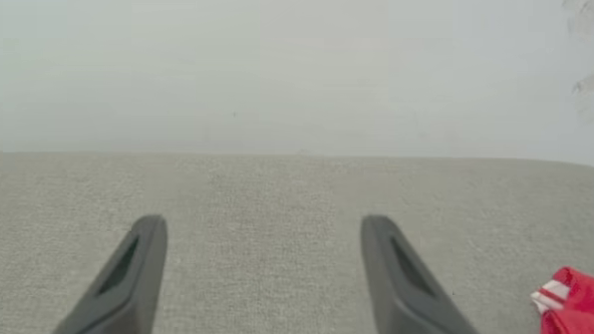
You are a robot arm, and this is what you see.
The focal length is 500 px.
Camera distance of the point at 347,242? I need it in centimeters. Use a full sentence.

The distance from the camera to the point at 347,242 is 34.7cm.

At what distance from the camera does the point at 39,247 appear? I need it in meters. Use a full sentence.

From where the picture was taken, the point at 39,247 is about 0.329m away.

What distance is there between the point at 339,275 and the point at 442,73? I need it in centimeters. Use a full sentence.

The 3D distance between the point at 339,275 and the point at 442,73 comes to 39.0cm.

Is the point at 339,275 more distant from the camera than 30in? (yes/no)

No.

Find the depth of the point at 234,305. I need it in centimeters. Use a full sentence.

In this image, the depth of the point at 234,305 is roughly 28.8cm.

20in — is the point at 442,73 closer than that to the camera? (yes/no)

No.

